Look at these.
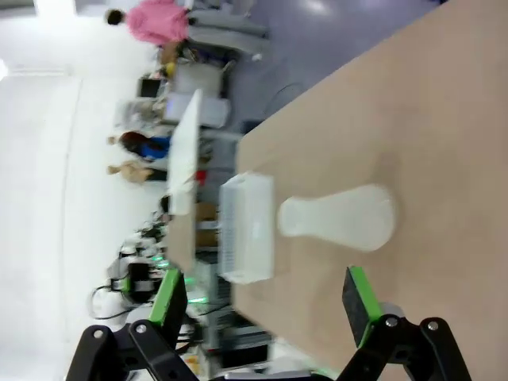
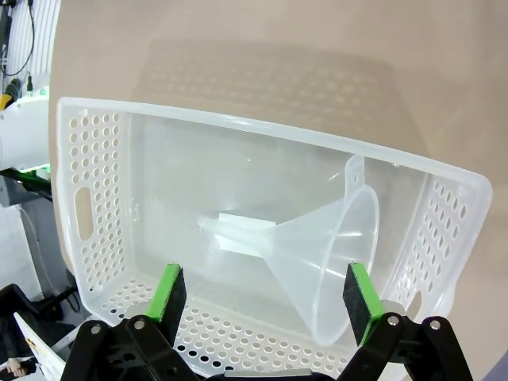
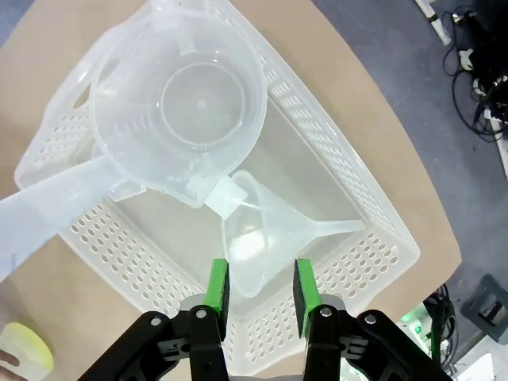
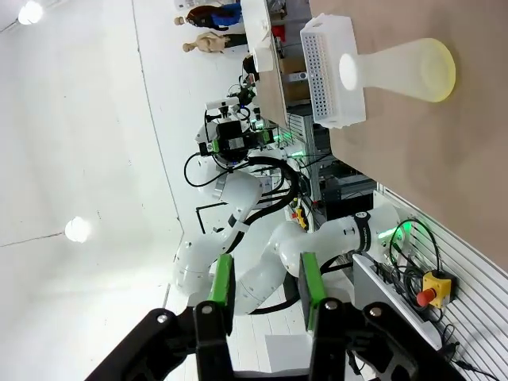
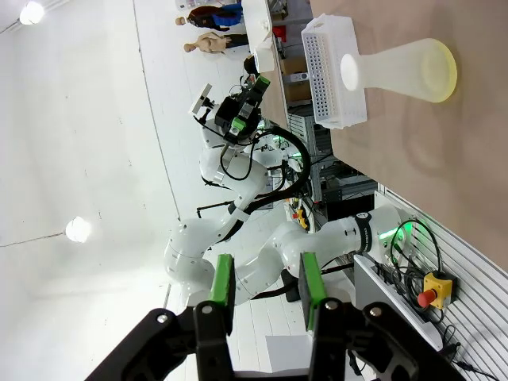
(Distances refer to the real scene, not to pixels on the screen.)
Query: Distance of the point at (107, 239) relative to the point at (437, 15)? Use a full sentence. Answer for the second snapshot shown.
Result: From the point at (437, 15) to the point at (107, 239) it is 0.35 m.
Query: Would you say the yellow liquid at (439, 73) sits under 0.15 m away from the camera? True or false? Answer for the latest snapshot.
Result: false
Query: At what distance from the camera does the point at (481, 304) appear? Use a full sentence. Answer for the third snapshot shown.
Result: In camera coordinates, the point at (481, 304) has a depth of 1.37 m.
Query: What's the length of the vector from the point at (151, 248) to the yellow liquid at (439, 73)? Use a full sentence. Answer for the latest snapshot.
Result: The actual distance between the point at (151, 248) and the yellow liquid at (439, 73) is close to 4.48 m.
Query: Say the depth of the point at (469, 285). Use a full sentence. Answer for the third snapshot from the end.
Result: The point at (469, 285) lies at roughly 1.39 m from the camera.
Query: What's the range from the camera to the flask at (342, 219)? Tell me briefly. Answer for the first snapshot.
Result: The flask at (342, 219) is at a depth of 0.37 m.
